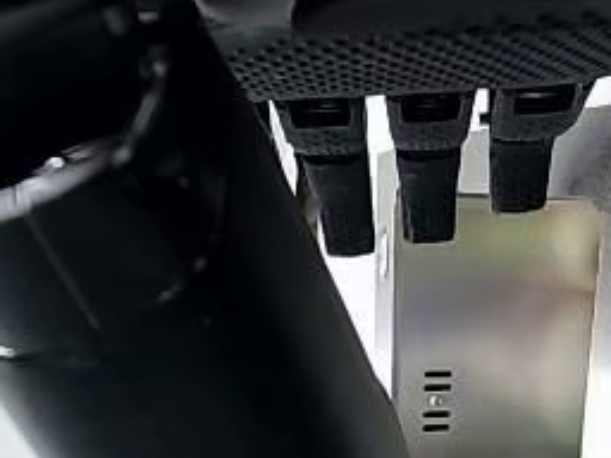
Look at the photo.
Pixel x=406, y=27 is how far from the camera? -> Around 64 millimeters.
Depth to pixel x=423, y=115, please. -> I'd estimate 114 millimeters.
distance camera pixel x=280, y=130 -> I'd say 131 millimeters.
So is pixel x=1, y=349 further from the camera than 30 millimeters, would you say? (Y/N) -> Y
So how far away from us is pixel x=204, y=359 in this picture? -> Roughly 56 millimeters from the viewpoint.
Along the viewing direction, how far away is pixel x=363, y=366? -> 68 millimeters, roughly.
